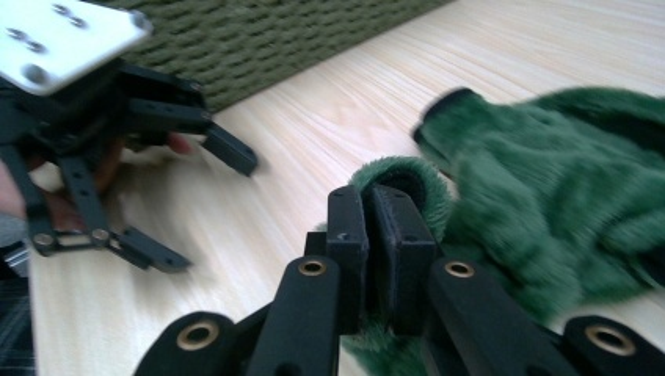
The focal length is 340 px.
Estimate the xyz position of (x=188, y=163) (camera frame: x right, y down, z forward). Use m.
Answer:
(-0.114, -0.019, 0.271)

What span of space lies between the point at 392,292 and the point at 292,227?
0.148 metres

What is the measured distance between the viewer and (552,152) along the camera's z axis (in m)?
0.168

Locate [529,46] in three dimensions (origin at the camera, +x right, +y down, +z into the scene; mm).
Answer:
(178, -128, 305)

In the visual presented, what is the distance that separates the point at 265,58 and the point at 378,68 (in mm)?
103

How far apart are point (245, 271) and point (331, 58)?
0.757 feet

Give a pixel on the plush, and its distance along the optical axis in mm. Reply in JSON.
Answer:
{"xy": [551, 179], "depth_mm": 160}

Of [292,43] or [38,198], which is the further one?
[292,43]

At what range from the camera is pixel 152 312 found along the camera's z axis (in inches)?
7.62

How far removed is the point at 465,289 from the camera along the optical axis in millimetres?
61

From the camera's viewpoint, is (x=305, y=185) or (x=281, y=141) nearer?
(x=305, y=185)

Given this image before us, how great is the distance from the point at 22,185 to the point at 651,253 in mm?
281

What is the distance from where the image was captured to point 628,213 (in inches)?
5.48

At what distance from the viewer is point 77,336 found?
0.628ft

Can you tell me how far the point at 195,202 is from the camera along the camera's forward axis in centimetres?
24.3

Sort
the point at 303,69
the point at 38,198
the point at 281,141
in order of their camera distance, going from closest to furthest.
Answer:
1. the point at 38,198
2. the point at 281,141
3. the point at 303,69

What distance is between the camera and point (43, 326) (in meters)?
0.198

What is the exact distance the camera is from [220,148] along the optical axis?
23.4 centimetres
